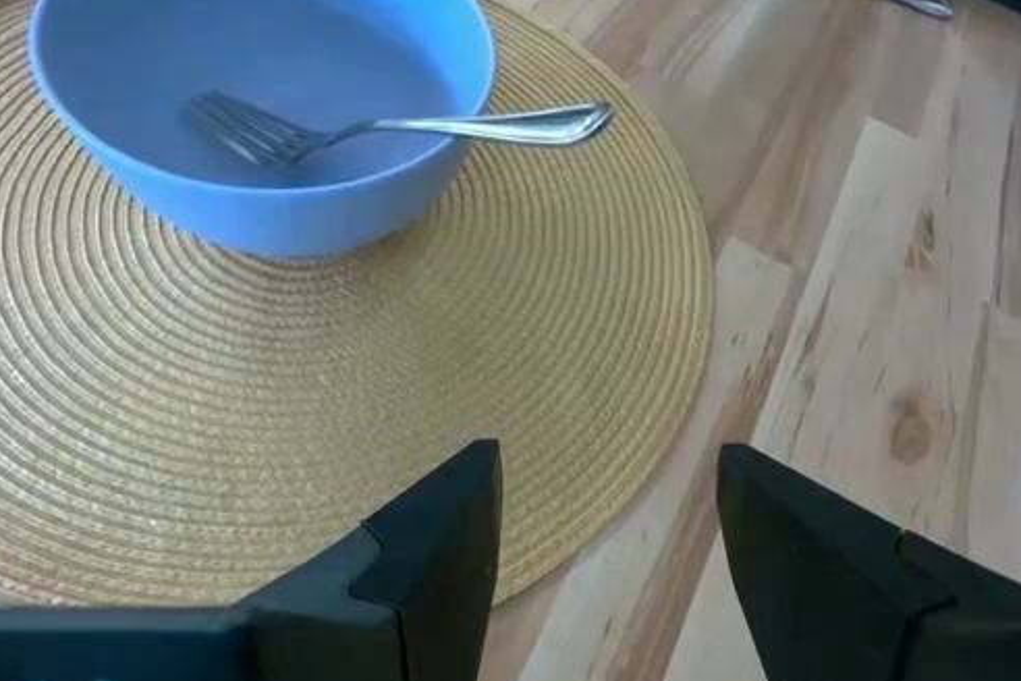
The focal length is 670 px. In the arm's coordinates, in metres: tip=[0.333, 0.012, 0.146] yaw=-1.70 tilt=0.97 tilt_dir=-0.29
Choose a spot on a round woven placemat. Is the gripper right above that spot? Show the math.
Round woven placemat: at (175, 399)
Spot straight below the gripper: (494, 655)
Gap right in the image ≈ -0.123 m
Gap up in the image ≈ 0.080 m
Image right, in the arm's axes = (cos(yaw), sin(yaw)) = (cos(-1.70), sin(-1.70)) = (-0.129, -0.992)
Image up, in the arm's axes = (-sin(yaw), cos(yaw)) = (0.992, -0.129)
Move = gap right × image right + gap up × image up = -0.123 × (-0.129, -0.992) + 0.080 × (0.992, -0.129) = (0.095, 0.112) m
Target = tip + move = (0.333, 0.012) + (0.095, 0.112) = (0.428, 0.124) m
Length of the move = √(0.095² + 0.112²) = 0.147 m
Lined up (within 0.02 m)? 0.147 ≥ 0.02, so no
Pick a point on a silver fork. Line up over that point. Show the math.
Silver fork: at (272, 140)
Spot straight below the gripper: (494, 655)
Gap right in the image ≈ -0.113 m
Gap up in the image ≈ 0.194 m
Image right, in the arm's axes = (cos(yaw), sin(yaw)) = (cos(-1.70), sin(-1.70)) = (-0.129, -0.992)
Image up, in the arm's axes = (-sin(yaw), cos(yaw)) = (0.992, -0.129)
Move = gap right × image right + gap up × image up = -0.113 × (-0.129, -0.992) + 0.194 × (0.992, -0.129) = (0.207, 0.087) m
Target = tip + move = (0.333, 0.012) + (0.207, 0.087) = (0.540, 0.099) m
Length of the move = √(0.207² + 0.087²) = 0.225 m
Lined up before moving (within 0.02 m)? 0.225 ≥ 0.02, so no
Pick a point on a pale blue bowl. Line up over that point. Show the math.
Pale blue bowl: at (341, 52)
Spot straight below the gripper: (494, 655)
Gap right in the image ≈ -0.091 m
Gap up in the image ≈ 0.235 m
Image right, in the arm's axes = (cos(yaw), sin(yaw)) = (cos(-1.70), sin(-1.70)) = (-0.129, -0.992)
Image up, in the arm's axes = (-sin(yaw), cos(yaw)) = (0.992, -0.129)
Move = gap right × image right + gap up × image up = -0.091 × (-0.129, -0.992) + 0.235 × (0.992, -0.129) = (0.245, 0.060) m
Target = tip + move = (0.333, 0.012) + (0.245, 0.060) = (0.578, 0.072) m
Length of the move = √(0.245² + 0.060²) = 0.252 m
Lined up before moving (within 0.02 m)? 0.252 ≥ 0.02, so no
